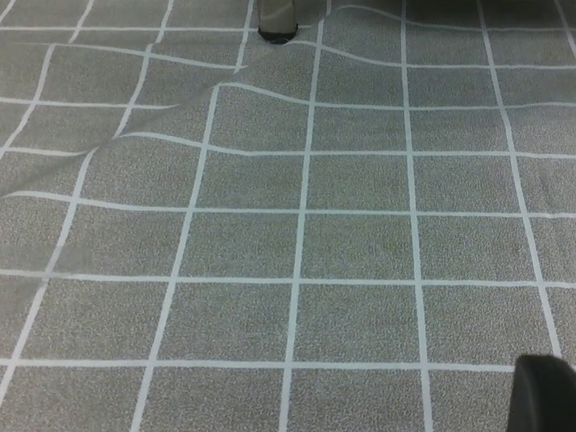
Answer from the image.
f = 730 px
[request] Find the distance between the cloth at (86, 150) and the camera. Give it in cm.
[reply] 32.9 centimetres
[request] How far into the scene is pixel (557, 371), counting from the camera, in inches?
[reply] 4.1 inches
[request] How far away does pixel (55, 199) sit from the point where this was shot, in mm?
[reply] 303 millimetres
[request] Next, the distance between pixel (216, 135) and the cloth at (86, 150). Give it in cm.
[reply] 5.7 centimetres
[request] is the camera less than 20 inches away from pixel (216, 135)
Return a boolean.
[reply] True
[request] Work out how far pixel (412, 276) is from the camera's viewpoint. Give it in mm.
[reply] 270 millimetres
